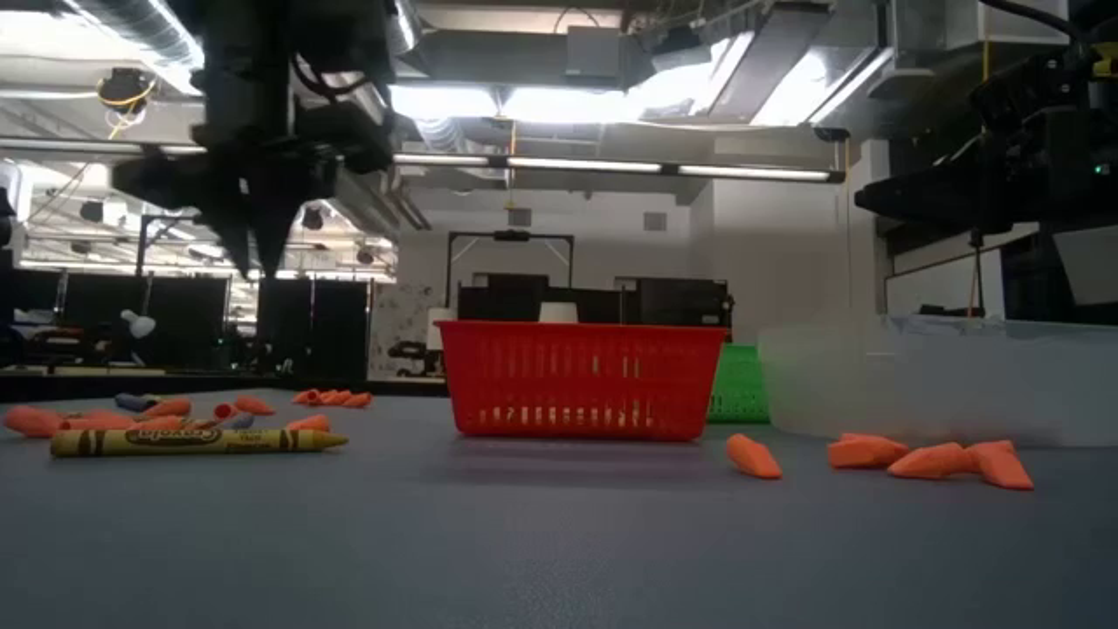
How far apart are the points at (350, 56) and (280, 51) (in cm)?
4.8
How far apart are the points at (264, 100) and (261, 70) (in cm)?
2.1
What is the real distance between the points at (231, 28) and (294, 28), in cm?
4.0
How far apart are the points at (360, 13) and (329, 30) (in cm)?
2.6
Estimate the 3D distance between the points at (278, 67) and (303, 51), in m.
0.025
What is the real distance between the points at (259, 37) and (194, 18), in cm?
6.6
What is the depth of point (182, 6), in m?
0.406
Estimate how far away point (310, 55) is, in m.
0.413
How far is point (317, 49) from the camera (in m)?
0.411
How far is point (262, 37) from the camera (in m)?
0.401
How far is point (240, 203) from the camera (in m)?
0.402
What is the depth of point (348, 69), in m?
0.430
